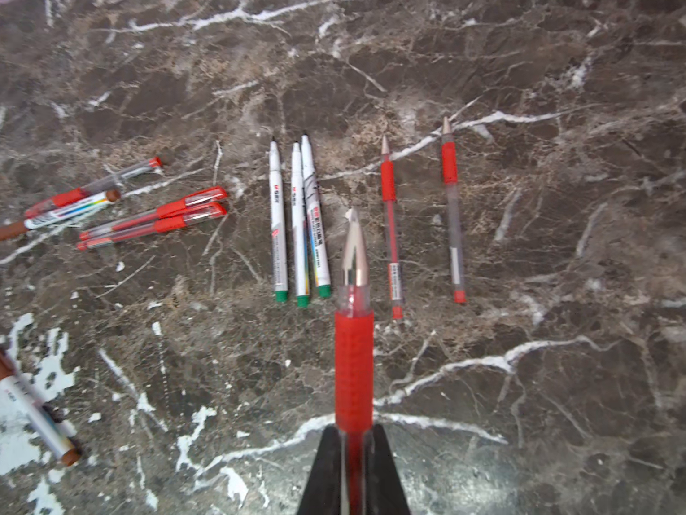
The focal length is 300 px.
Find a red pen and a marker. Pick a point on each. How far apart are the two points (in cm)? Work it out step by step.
Red pen: pixel (195, 201), depth ≈ 26.6 cm
Marker: pixel (312, 190), depth ≈ 24.5 cm
Offset across the image ≈ 10.6 cm
Depth offset = 26.6 - 24.5 = 2.1 cm
Total distance = √(offset across the image² + depth offset²) = √(10.6² + 2.1²) = 10.8 cm
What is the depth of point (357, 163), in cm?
25.2
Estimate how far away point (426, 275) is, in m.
0.225
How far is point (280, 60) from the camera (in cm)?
28.6
